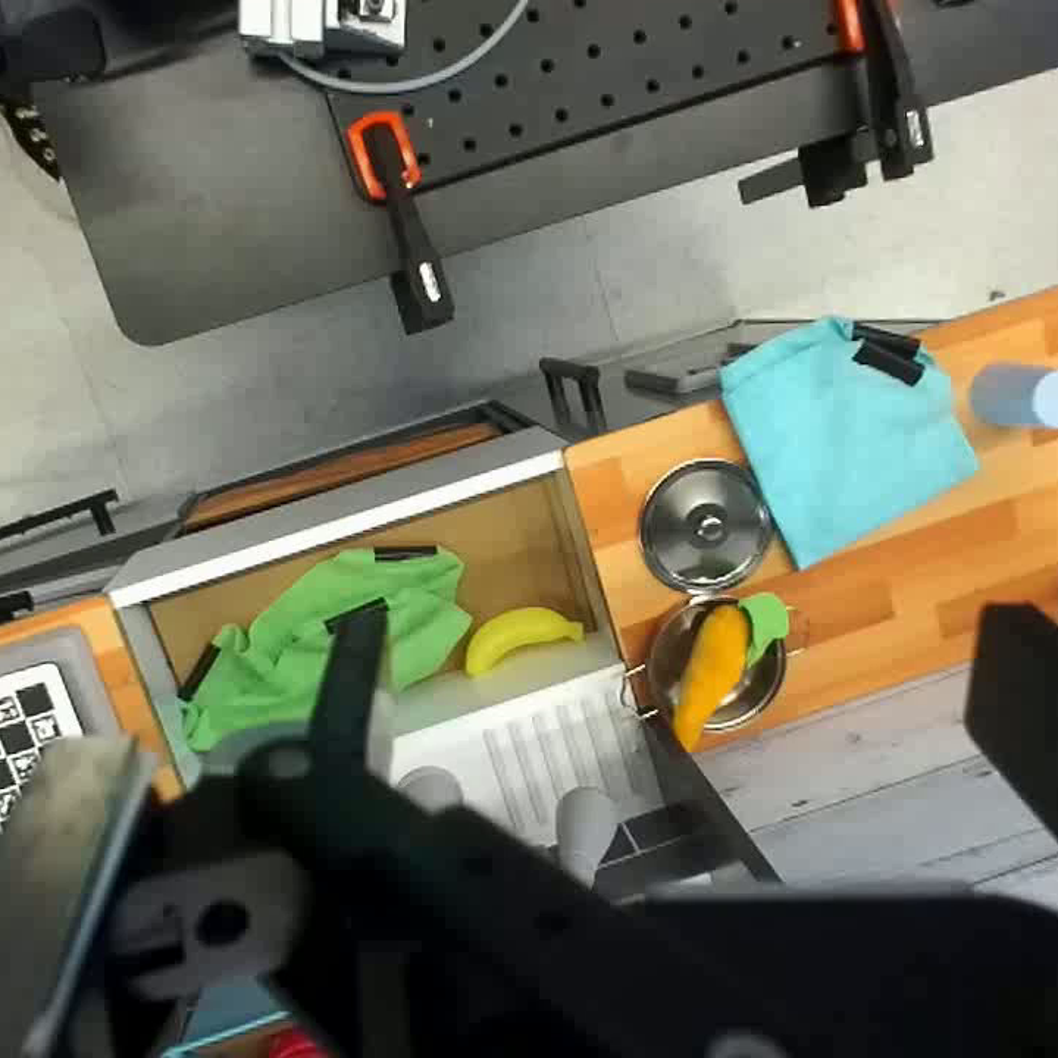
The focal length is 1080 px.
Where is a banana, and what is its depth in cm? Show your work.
Position in the image: (519, 639)
Endpoints: (465, 653), (567, 618)
Apparent size = sqrt((567 - 465)^2 + (653 - 618)^2) = 108 px
True size ≈ 8.6 cm
Distance from the camera = focal length * true size / apparent size = 1080 * 8.6 / 108 = 86.0 cm
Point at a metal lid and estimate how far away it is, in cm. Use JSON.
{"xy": [709, 525], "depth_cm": 76.1}
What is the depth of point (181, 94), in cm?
66.1
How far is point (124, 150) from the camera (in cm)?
66.3
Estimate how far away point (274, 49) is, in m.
0.64
